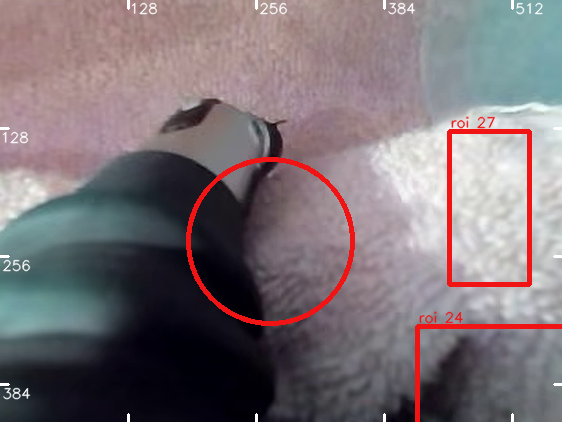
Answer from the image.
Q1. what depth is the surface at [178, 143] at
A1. 7.6 centimetres.

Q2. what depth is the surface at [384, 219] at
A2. 8.1 centimetres.

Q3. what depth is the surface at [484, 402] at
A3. 7.7 centimetres.

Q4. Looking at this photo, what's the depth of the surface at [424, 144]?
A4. 8.2 centimetres.

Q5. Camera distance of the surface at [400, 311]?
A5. 7.5 centimetres.

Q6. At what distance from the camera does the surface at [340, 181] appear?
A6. 8.4 centimetres.

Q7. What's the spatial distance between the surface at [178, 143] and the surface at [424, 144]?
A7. 4.7 centimetres.

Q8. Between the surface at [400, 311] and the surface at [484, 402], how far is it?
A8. 2.6 centimetres.

